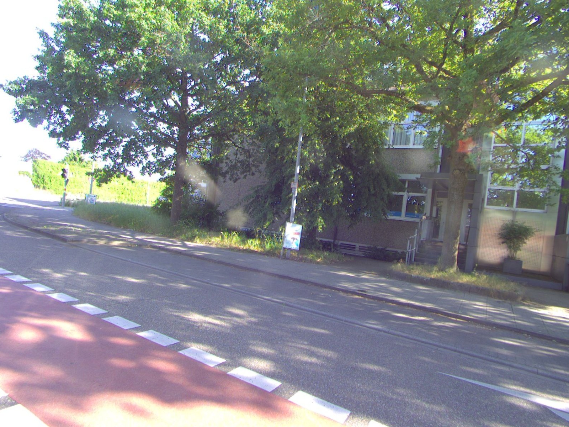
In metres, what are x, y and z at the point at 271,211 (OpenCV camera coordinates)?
(-0.54, -0.06, 14.25)

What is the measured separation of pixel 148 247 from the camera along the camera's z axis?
11694 mm

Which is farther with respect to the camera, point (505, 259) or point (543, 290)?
point (505, 259)

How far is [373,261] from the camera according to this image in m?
16.0

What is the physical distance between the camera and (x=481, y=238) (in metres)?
16.9

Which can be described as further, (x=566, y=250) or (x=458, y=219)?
(x=566, y=250)

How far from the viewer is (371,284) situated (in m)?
9.23

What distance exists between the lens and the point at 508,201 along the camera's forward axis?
1829 cm

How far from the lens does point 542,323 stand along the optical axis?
283 inches

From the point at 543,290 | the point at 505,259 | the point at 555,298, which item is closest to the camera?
the point at 555,298

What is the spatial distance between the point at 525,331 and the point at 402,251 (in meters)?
12.6

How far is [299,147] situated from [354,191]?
4.29 m

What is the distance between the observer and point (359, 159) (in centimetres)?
1467

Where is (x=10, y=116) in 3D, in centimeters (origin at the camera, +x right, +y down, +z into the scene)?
(-1086, -369, 1383)

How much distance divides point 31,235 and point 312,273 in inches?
375

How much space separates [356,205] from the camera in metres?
15.2

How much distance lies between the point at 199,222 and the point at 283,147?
7.61m

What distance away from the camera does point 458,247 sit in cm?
1052

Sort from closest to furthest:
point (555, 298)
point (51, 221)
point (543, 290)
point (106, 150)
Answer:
point (555, 298) → point (543, 290) → point (51, 221) → point (106, 150)

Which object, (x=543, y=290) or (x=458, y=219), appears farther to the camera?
(x=543, y=290)

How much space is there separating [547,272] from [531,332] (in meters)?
11.5

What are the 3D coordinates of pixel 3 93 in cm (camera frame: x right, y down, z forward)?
(-1045, -430, 1295)

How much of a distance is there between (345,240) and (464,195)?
406 inches
